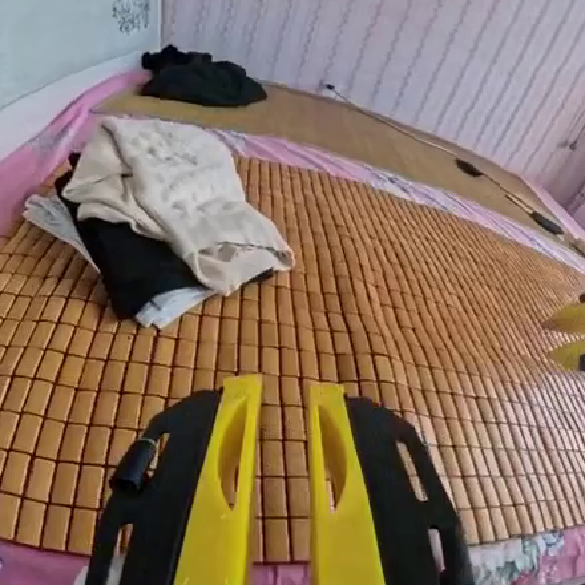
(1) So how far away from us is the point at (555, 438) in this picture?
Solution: 49.5 cm
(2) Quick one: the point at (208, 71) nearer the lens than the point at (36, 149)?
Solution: Nope
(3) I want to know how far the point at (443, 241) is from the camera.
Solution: 90.3 cm
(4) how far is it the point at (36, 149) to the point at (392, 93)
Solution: 168.1 cm
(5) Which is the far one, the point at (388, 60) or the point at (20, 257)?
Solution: The point at (388, 60)
